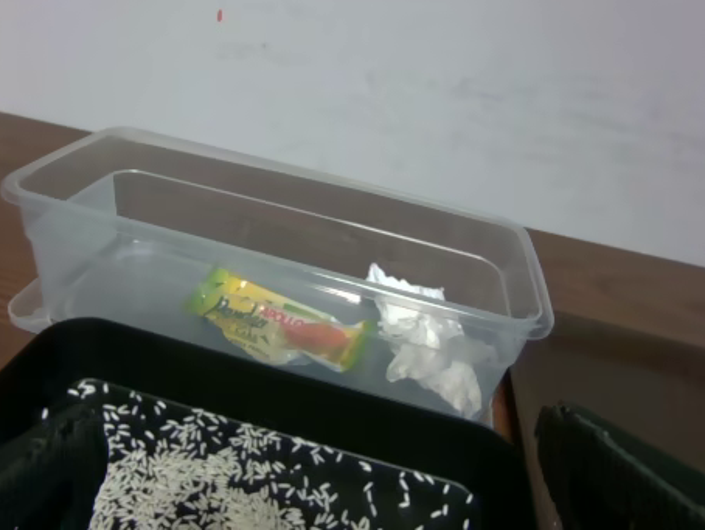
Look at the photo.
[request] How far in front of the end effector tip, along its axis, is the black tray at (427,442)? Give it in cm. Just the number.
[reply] 13.5
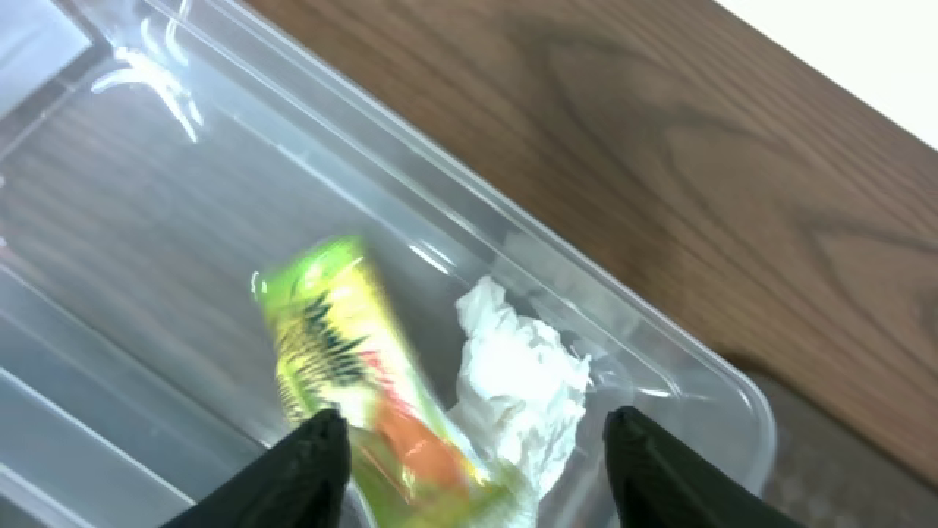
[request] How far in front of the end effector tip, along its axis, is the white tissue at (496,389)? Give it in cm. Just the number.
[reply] 7.8
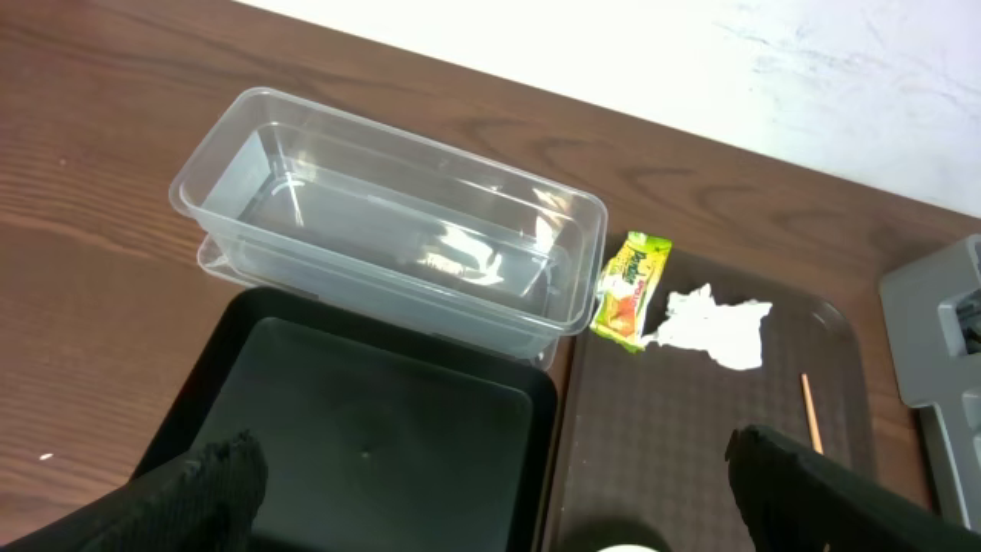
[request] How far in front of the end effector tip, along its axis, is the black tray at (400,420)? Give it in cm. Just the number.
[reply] 23.9
